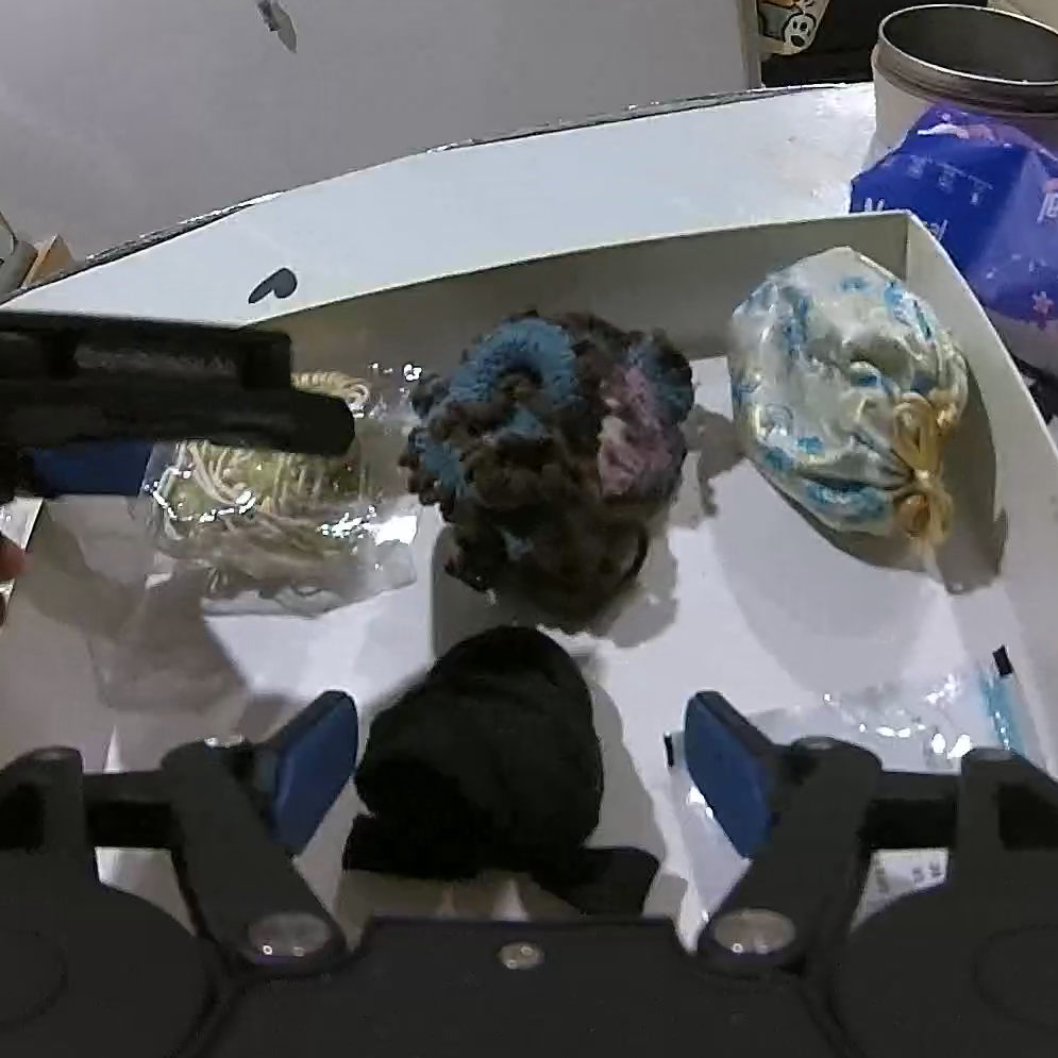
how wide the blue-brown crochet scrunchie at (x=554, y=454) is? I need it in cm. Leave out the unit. 8.3
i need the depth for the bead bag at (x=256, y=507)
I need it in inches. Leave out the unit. 9.8
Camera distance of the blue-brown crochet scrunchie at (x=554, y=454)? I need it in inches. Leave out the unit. 8.2
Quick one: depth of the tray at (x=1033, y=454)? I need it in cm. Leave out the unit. 18.5
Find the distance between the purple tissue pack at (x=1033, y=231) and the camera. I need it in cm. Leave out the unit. 22.1
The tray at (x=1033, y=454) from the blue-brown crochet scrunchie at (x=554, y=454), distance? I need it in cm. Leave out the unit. 13.3
